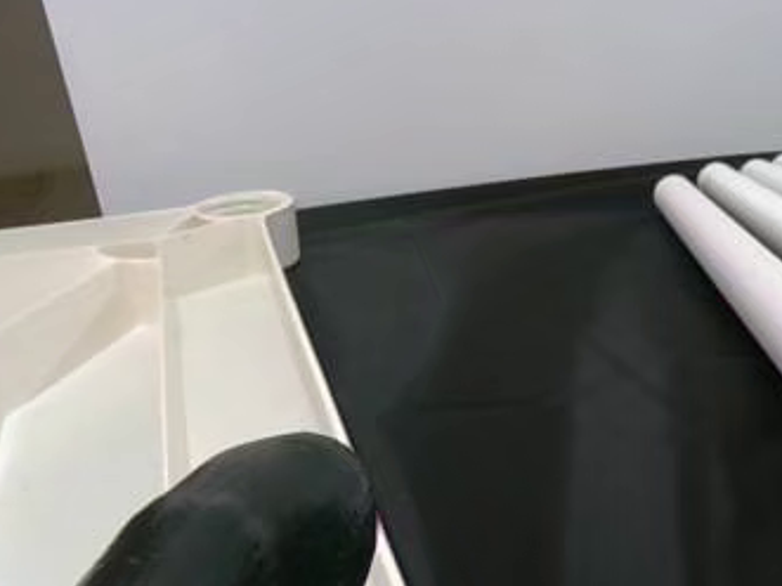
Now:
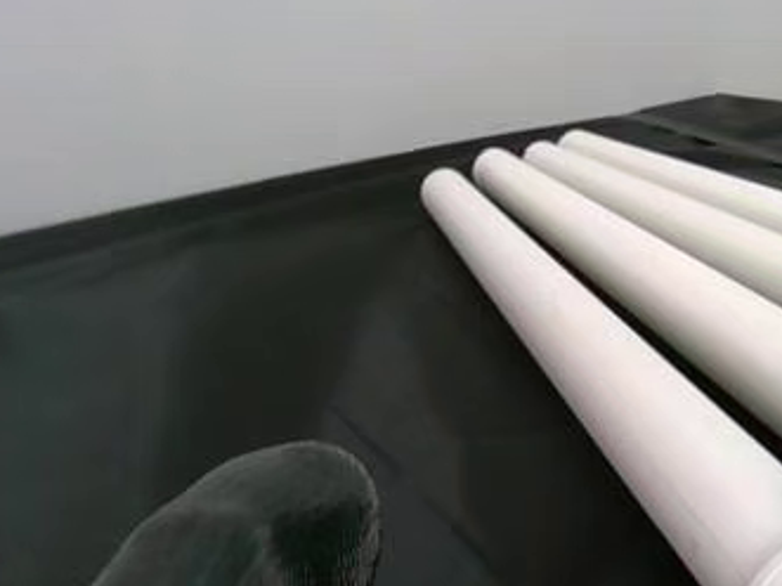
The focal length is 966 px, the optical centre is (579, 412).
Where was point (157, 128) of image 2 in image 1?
[455, 131]
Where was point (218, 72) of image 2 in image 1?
[505, 90]
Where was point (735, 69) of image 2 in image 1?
out of view
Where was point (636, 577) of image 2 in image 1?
out of view
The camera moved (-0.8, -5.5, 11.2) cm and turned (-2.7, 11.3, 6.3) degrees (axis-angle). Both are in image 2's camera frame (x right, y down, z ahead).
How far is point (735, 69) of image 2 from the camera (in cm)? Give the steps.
Match in image 1: out of view, so can't triangulate
Estimated depth ≈ 79.0 cm
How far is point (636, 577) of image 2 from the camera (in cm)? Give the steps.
Match in image 1: out of view, so can't triangulate
Estimated depth ≈ 26.5 cm
